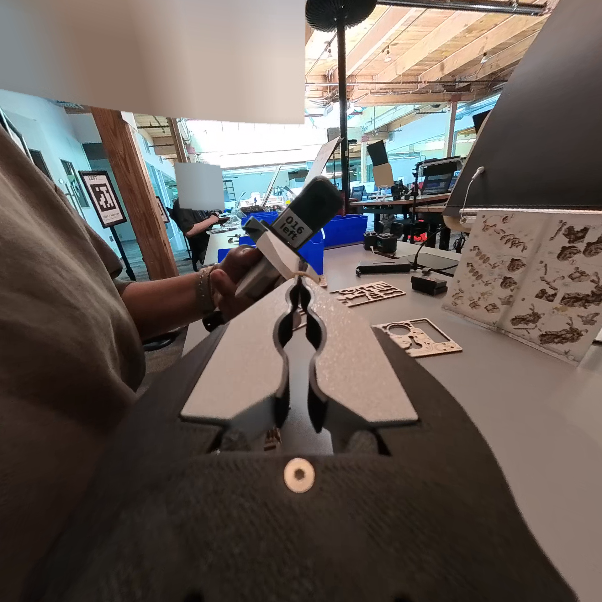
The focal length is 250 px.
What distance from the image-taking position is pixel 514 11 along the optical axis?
3.469 metres

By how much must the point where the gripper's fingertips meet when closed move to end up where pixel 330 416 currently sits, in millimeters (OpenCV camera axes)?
(8, 47, -81)

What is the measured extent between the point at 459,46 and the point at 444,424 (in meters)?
7.657

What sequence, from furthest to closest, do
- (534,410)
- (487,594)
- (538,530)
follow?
(534,410) > (538,530) > (487,594)

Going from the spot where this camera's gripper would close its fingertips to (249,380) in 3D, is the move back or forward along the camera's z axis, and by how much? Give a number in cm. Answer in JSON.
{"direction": "back", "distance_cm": 7.9}

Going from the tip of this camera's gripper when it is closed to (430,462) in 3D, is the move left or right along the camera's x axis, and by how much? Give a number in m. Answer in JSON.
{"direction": "right", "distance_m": 0.029}

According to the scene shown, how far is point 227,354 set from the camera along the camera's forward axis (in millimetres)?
83

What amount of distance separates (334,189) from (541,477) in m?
0.300

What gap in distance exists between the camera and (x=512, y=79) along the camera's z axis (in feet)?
1.402

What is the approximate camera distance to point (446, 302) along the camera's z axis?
0.419 metres

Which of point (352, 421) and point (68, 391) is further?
point (68, 391)

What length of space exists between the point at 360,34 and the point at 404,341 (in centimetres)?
608.3

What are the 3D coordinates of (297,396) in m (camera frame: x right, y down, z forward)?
(-0.004, 0.109, 0.288)

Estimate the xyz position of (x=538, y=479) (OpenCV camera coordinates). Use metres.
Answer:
(0.174, 0.130, 0.185)

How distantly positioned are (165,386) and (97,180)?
1.964 metres

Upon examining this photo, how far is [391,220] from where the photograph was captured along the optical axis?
3214 mm

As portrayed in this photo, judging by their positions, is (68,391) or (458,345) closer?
(68,391)

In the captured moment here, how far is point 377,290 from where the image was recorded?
54.5cm

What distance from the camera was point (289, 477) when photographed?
0.166 feet

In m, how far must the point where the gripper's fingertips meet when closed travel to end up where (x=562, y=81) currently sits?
0.516

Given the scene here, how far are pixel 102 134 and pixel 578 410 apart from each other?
2277mm

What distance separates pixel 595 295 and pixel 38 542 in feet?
1.652

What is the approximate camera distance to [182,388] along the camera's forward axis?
7.2cm

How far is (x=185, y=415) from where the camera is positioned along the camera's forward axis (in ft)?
0.212

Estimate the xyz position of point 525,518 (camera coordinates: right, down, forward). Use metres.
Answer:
(0.146, 0.142, 0.164)

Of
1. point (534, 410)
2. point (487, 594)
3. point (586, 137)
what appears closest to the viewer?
point (487, 594)

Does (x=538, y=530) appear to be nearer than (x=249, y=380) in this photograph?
No
